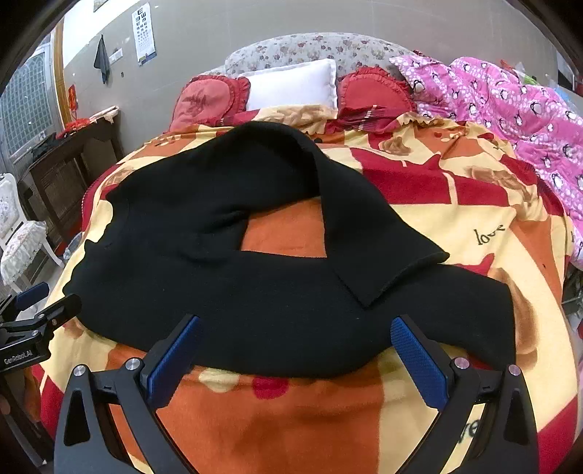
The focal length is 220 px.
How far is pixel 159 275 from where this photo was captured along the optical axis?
0.21 m

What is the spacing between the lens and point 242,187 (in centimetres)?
26.7

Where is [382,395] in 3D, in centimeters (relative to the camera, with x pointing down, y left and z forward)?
(10.3, -6.2, 12.7)

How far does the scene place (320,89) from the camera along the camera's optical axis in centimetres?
63.8

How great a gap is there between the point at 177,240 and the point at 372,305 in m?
0.23

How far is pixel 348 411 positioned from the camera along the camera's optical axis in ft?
0.40

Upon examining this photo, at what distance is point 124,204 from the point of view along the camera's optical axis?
31.5 centimetres

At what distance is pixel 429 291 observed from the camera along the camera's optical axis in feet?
0.55

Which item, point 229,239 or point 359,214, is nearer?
point 359,214

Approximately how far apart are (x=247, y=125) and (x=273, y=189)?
0.09 meters

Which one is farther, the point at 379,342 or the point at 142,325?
the point at 142,325

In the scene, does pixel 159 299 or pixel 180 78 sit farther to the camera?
pixel 180 78

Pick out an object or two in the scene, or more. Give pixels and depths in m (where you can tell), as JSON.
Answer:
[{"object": "pink quilt", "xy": [510, 109]}, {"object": "blanket", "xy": [456, 219], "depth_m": 0.242}, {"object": "pants", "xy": [255, 284], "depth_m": 0.198}]

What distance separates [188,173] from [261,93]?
591mm

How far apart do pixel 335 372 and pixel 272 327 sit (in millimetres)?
60

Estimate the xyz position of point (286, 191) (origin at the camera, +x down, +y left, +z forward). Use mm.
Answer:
(-72, 10, 266)

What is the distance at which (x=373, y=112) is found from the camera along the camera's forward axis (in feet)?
2.00

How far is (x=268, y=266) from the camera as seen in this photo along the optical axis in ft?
0.69
